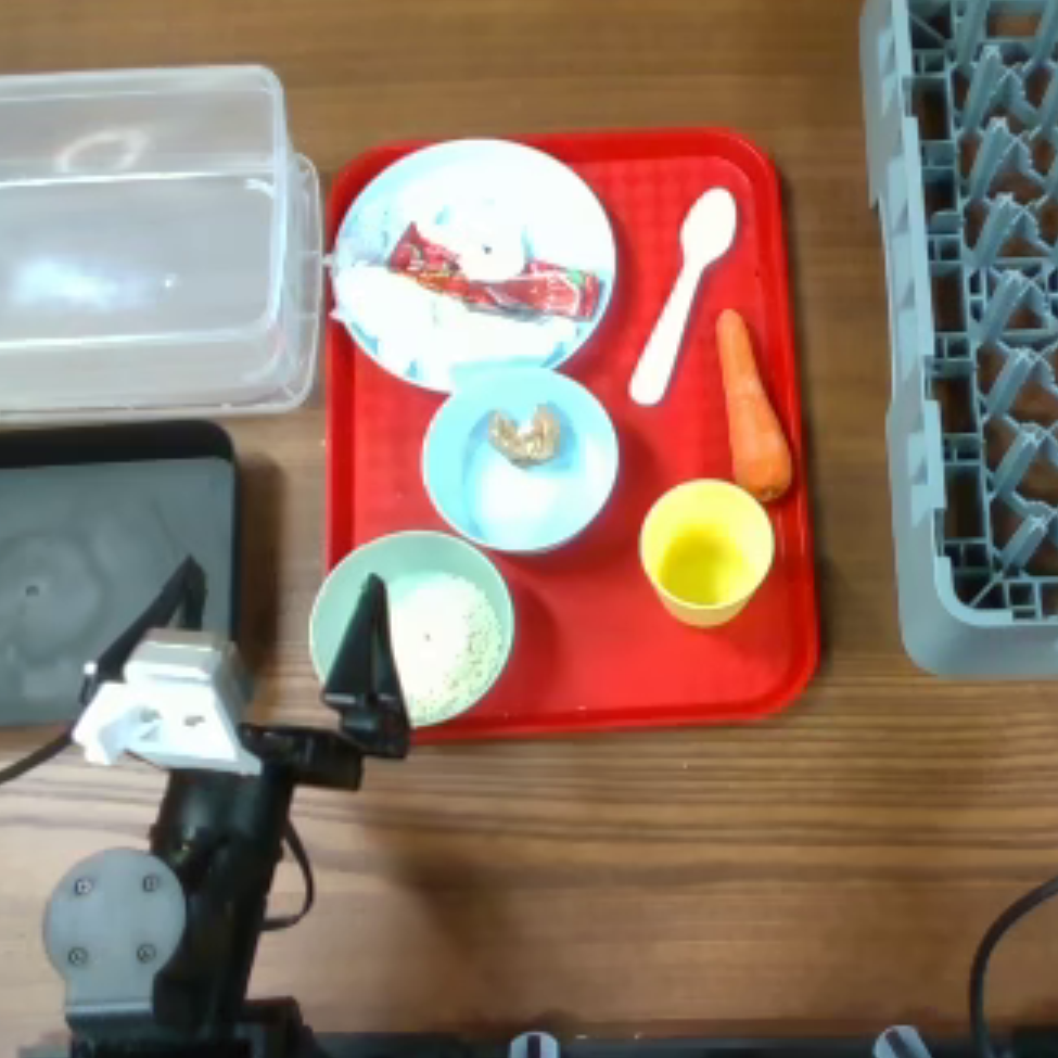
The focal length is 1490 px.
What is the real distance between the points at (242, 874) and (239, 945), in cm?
3.1
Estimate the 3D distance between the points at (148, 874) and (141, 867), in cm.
0.4
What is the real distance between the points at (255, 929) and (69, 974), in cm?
10.7
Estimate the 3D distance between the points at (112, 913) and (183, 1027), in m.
0.06
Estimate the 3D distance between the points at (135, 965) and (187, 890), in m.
0.03
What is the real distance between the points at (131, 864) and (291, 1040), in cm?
16.0
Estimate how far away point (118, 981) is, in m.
0.58
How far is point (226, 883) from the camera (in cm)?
66.8
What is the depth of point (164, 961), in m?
0.58
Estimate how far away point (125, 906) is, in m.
0.59
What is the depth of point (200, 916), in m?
0.60
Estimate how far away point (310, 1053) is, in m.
0.72
